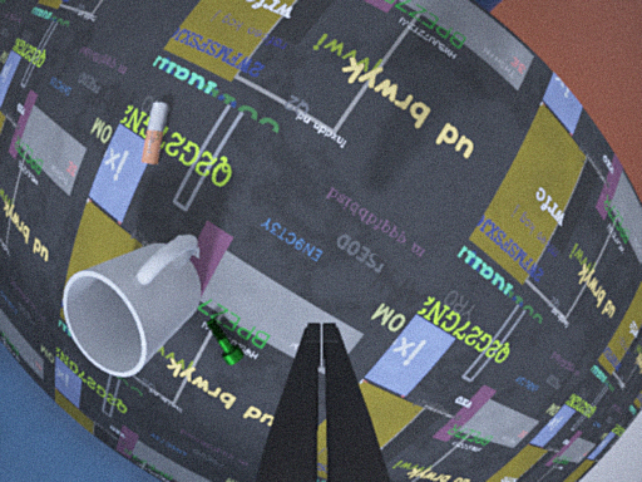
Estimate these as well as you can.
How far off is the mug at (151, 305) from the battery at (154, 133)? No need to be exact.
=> around 5 inches
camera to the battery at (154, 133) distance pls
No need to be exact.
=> around 8 inches
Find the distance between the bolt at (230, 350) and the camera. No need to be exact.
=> around 9 inches
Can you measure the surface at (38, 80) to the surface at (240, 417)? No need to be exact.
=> around 18 inches
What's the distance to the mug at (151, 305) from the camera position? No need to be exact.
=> around 6 inches
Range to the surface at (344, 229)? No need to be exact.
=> around 9 inches
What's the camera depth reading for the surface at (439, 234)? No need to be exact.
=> around 9 inches
